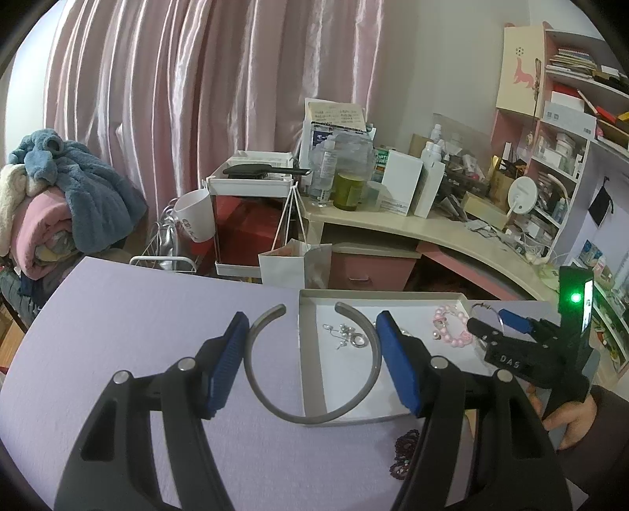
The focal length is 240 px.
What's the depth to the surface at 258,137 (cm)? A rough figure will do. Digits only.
79
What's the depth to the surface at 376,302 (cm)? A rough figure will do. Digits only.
36
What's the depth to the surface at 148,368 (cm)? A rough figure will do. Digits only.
22
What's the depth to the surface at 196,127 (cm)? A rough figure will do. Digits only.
72
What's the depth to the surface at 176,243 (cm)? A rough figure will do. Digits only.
67
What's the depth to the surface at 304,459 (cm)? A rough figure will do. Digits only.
17
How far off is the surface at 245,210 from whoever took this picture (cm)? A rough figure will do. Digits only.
69
